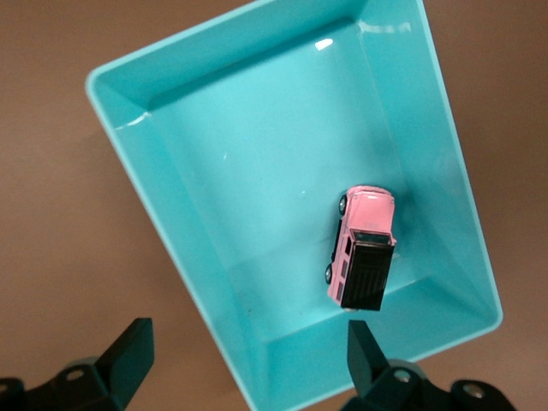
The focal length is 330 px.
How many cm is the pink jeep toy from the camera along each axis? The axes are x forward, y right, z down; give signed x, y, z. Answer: (27.4, 6.7, 5.5)
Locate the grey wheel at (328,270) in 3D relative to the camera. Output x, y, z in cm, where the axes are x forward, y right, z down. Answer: (32.9, 5.2, 6.3)
